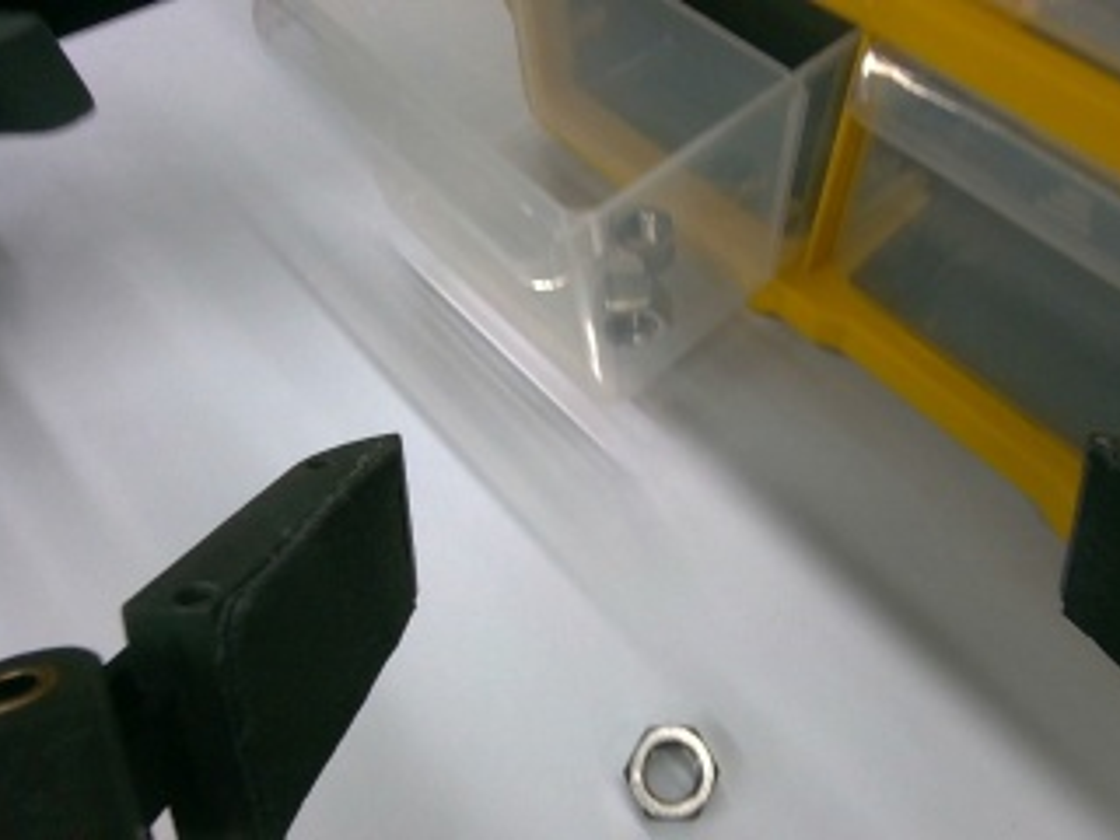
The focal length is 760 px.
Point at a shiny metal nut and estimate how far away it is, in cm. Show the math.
Position in the image: (663, 736)
Opposite edges: (628, 773), (715, 773)
Apparent size = 715 − 628 = 87 px
True size ≈ 2.1 cm
Depth = focal length × true size ÷ apparent size = 760 × 2.1 ÷ 87 = 18.3 cm
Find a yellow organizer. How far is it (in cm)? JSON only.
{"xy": [1100, 264], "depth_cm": 15.4}
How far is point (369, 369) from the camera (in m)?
0.249
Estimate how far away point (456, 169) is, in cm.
15.8
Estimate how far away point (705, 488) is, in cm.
23.0
